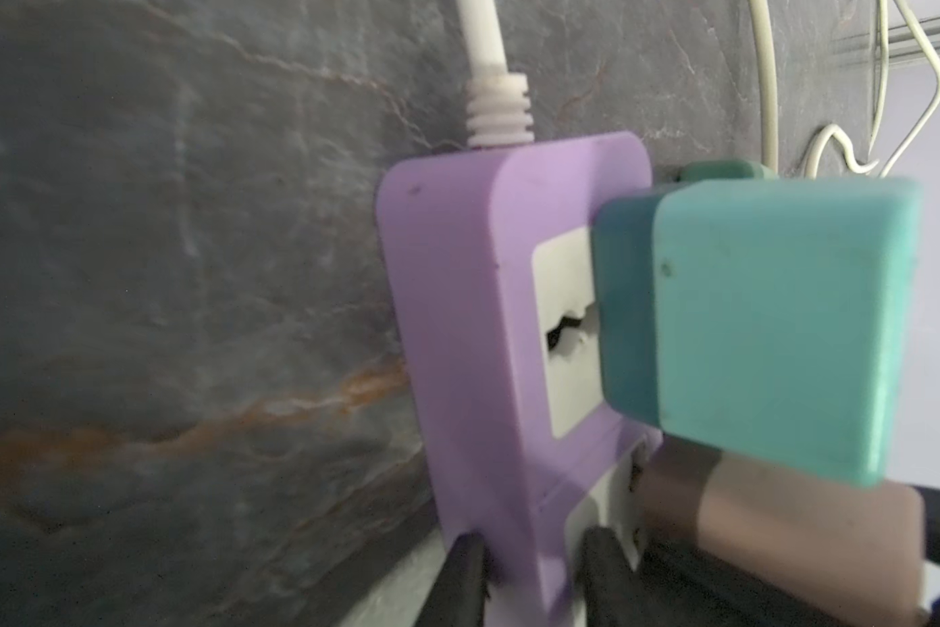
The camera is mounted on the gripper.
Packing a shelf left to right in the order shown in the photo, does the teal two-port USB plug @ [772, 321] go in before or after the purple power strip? After.
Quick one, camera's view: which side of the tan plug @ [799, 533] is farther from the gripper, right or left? Right.
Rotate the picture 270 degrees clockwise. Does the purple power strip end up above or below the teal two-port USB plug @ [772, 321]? Below.
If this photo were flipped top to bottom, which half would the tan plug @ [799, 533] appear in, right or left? Right.
